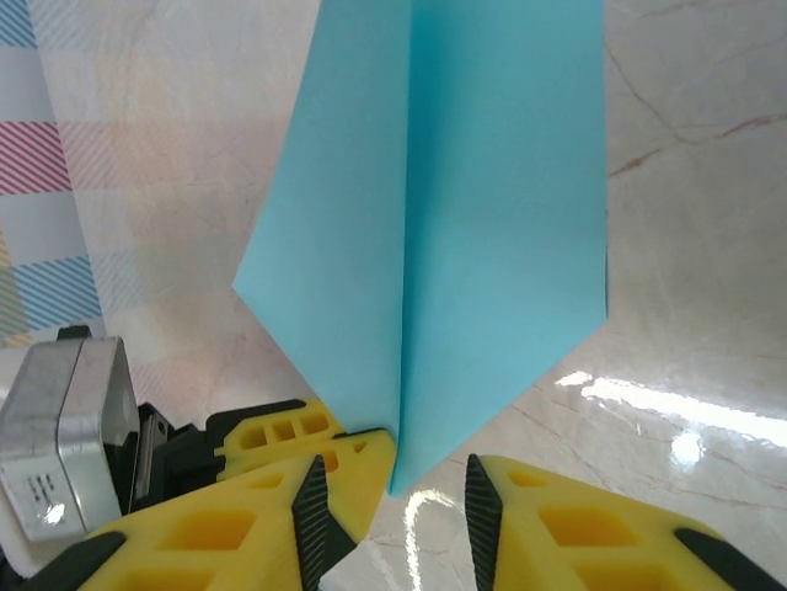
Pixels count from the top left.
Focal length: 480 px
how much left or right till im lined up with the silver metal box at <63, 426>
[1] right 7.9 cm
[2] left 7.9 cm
2
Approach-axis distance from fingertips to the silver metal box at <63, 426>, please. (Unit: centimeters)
2.1 cm
